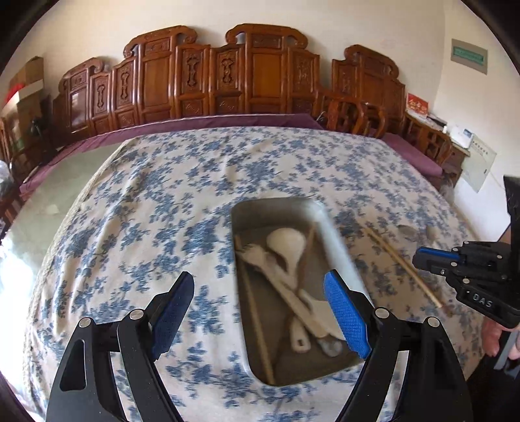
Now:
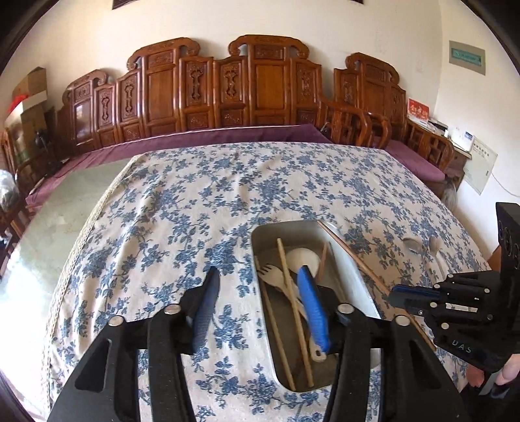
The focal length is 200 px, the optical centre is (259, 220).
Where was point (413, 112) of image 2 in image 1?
[412, 106]
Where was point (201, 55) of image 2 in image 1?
[198, 43]
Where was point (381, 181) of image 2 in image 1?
[375, 168]
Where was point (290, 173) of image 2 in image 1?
[281, 156]
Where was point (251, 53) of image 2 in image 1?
[248, 41]
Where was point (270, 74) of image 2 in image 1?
[267, 62]
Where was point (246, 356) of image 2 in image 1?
[221, 343]
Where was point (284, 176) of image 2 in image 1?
[274, 159]
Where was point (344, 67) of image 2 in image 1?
[343, 58]
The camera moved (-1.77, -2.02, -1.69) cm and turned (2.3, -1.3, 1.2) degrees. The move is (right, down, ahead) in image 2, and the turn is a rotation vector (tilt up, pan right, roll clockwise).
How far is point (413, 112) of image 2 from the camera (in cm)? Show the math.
Match in image 1: (412, 106)
Lens distortion: too large to triangulate
Depth ≈ 114.3 cm
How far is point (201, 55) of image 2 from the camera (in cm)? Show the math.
Match in image 1: (198, 43)
Lens distortion: too large to triangulate
Depth ≈ 92.1 cm
